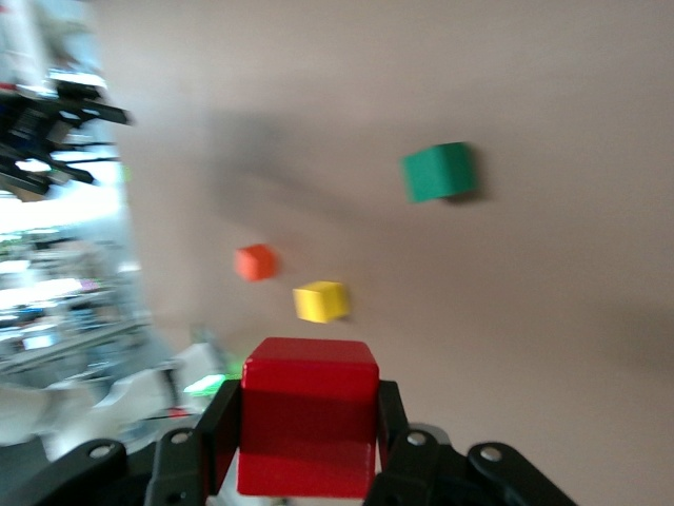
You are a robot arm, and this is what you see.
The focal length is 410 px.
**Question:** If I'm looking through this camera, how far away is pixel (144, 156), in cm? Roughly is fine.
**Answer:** about 118 cm

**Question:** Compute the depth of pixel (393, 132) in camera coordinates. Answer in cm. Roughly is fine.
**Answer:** about 48 cm

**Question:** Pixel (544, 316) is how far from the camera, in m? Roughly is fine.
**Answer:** about 0.40 m

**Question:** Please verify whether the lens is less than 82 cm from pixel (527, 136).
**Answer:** yep

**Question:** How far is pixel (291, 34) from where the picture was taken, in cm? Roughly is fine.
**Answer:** about 57 cm

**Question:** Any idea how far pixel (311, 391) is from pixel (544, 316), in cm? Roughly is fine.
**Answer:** about 33 cm

